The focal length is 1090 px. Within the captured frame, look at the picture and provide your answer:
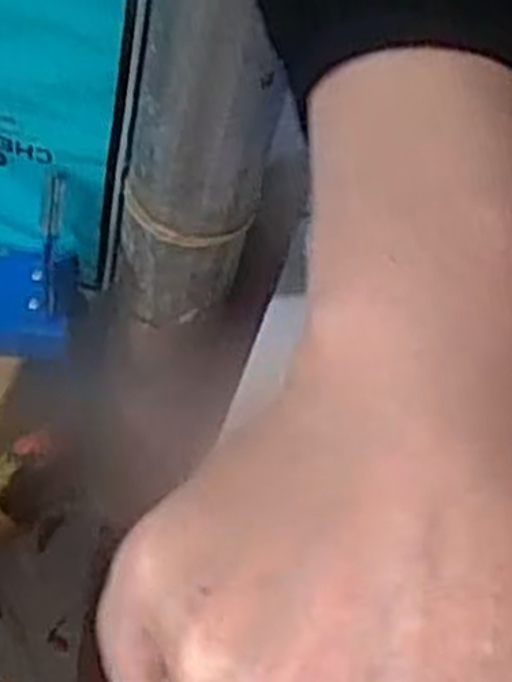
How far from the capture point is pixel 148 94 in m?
0.530

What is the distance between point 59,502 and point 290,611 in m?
0.761

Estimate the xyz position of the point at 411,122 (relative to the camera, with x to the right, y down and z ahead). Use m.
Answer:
(0.033, -0.047, 0.238)

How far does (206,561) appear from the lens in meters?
0.203

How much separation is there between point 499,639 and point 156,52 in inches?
14.67

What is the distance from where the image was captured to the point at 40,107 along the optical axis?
55.7 cm

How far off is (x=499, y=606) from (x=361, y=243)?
3.09 inches

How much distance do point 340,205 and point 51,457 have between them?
0.682m

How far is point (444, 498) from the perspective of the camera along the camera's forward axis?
20.7 centimetres

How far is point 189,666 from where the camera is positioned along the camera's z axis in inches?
7.72

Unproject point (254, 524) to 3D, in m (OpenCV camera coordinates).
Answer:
(0.000, 0.035, 0.206)

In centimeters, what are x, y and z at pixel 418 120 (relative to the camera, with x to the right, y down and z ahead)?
(3.5, -4.7, 23.8)

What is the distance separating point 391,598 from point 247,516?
30mm

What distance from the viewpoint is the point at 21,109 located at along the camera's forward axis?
0.559m

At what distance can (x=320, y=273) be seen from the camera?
0.778 ft

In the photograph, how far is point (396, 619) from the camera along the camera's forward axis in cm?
19.8

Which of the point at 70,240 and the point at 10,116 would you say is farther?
the point at 70,240

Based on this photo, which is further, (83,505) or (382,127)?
(83,505)

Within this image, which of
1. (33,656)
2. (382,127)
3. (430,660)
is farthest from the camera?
(33,656)

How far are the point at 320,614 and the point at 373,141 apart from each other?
103mm

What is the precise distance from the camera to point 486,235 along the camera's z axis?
9.02 inches

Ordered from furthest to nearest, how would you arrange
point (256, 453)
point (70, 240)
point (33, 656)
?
1. point (33, 656)
2. point (70, 240)
3. point (256, 453)

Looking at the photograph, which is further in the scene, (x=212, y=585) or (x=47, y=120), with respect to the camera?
(x=47, y=120)
